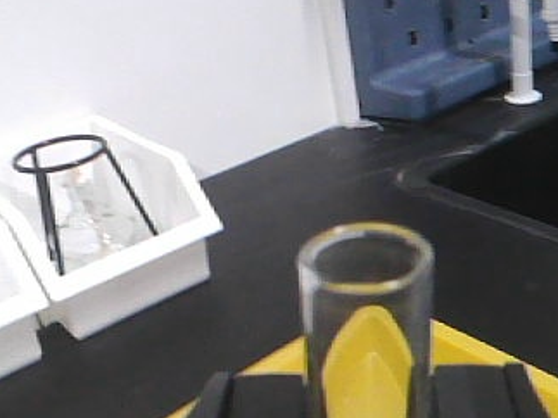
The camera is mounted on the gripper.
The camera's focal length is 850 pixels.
In this image, the depth of the point at 323,97 is roughly 1.087 m.
The camera is separated from the point at 85,280 by 0.703 m.
The picture puts the point at 7,99 at a depth of 0.867 m.
A straight line from the point at 370,87 to the point at 85,280 would be 0.507 m long.
Subtracting the depth of the point at 49,149 from that of the point at 370,87 gives 0.254 m.
Measured point to point, the point at 7,99 and the point at 323,97 are 0.389 m apart.
Relative to the camera, the point at 128,137 sits at a depth of 0.839 m.
The distance from the camera to the point at 99,396 is 0.660 m.
